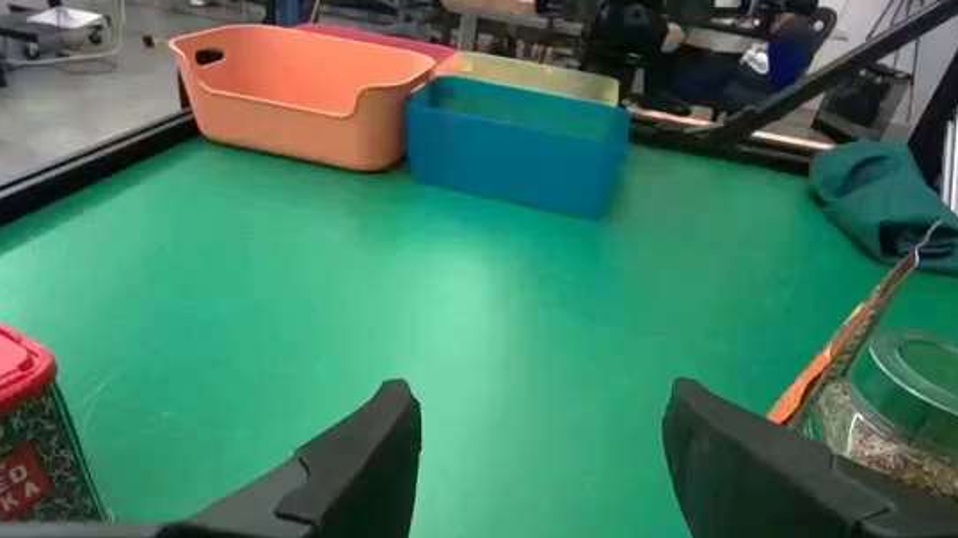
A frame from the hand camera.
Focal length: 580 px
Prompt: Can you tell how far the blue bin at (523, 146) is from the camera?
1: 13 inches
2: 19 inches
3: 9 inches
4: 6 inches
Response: 2: 19 inches

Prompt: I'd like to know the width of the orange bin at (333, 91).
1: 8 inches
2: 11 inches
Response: 1: 8 inches

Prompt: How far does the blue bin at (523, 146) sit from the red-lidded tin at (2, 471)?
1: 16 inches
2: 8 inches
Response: 1: 16 inches

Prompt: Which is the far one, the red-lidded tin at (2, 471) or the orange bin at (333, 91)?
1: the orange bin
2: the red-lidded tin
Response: 1: the orange bin

